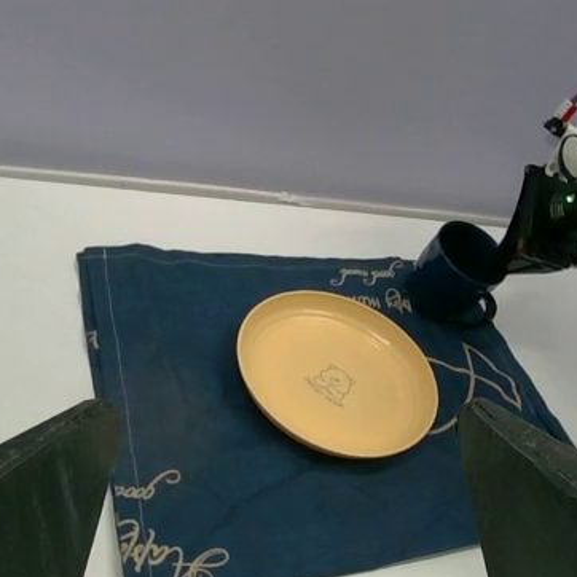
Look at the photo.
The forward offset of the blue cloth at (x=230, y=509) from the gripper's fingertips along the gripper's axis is 11.5 cm.
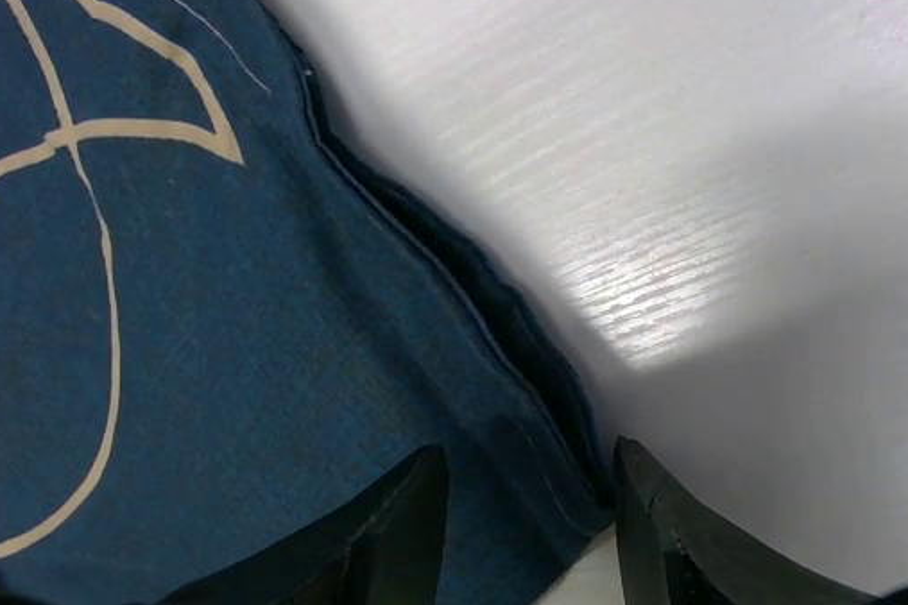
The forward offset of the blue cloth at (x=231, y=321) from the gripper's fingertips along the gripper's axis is 4.0 cm.
